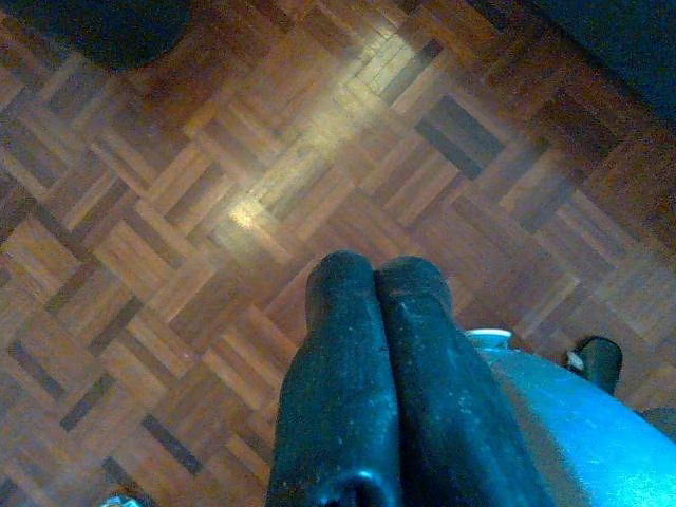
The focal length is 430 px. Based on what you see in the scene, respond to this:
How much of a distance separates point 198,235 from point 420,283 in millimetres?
644

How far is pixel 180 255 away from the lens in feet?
2.22

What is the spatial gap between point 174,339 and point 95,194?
27.2 centimetres

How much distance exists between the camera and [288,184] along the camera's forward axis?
0.66 meters

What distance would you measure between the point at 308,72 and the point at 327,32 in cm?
6.9

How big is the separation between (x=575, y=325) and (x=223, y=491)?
607mm

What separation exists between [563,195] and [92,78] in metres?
0.77

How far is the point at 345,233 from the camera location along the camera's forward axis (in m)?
0.65

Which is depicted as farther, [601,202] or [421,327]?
[601,202]

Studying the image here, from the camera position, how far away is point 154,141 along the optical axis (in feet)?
2.24

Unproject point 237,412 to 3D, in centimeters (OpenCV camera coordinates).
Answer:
(-16.3, 25.4, 66.8)

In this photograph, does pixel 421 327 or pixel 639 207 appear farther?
pixel 639 207

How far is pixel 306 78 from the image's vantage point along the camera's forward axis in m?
0.66

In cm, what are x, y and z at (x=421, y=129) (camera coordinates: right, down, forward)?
(12.5, -18.8, 64.6)

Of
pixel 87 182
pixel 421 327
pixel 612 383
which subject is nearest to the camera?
pixel 421 327

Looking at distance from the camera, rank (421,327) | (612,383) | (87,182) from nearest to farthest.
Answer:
(421,327)
(612,383)
(87,182)

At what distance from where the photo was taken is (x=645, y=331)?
24.63 inches

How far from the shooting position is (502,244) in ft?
2.09

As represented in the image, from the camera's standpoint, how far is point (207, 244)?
0.67m

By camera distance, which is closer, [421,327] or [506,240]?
[421,327]

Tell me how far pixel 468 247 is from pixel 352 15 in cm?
40.2

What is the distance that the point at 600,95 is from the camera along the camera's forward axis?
627 millimetres

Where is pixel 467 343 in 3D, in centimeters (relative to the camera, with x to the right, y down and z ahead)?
(1.9, 1.4, 6.3)
